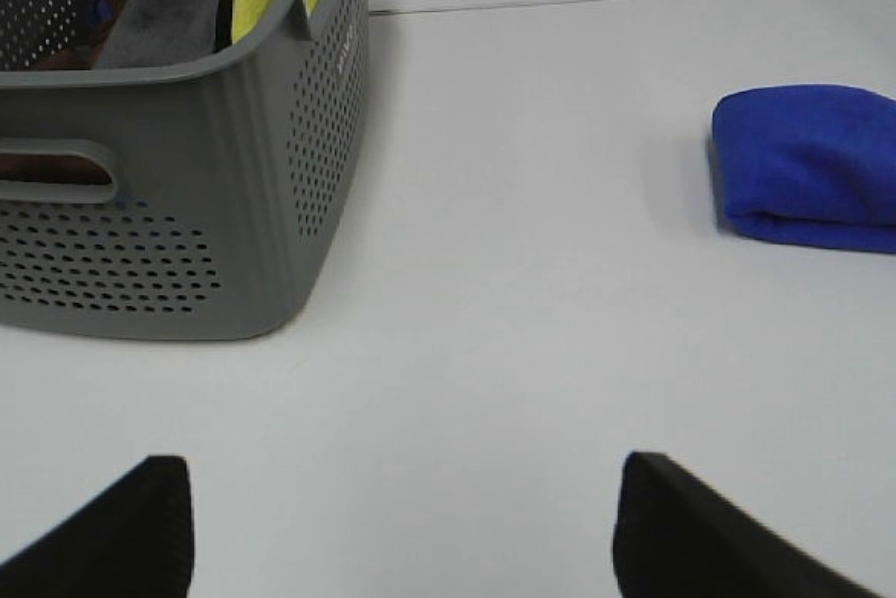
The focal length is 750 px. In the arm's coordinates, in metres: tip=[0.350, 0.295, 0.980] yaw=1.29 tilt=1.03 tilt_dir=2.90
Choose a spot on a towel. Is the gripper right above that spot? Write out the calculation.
Towel: at (812, 162)
Going straight down, the gripper lands: below the image
Error right in the image ≈ 0.243 m
Error up in the image ≈ 0.306 m
Image right, in the arm's axes = (cos(yaw), sin(yaw)) = (cos(1.29), sin(1.29)) = (0.277, 0.961)
Image up, in the arm's axes = (-sin(yaw), cos(yaw)) = (-0.961, 0.277)
Move = error right · image right + error up · image up = 0.243 · (0.277, 0.961) + 0.306 · (-0.961, 0.277) = (-0.227, 0.318) m
Target = tip + move = (0.350, 0.295) + (-0.227, 0.318) = (0.123, 0.613) m
Distance to move = √((-0.227)² + 0.318²) = 0.391 m
Lined up (within 0.02 m)? 0.391 ≥ 0.02, so no
